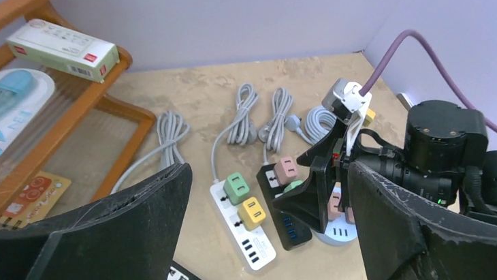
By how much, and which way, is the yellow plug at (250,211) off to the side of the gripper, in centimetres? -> left by 5 cm
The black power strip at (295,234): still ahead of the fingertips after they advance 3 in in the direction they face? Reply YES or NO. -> YES
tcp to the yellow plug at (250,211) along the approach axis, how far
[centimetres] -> 12 cm
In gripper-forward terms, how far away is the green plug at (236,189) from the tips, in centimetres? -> 15 cm
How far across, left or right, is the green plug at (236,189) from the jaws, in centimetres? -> left by 7 cm
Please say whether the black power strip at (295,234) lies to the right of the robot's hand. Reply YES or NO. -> YES
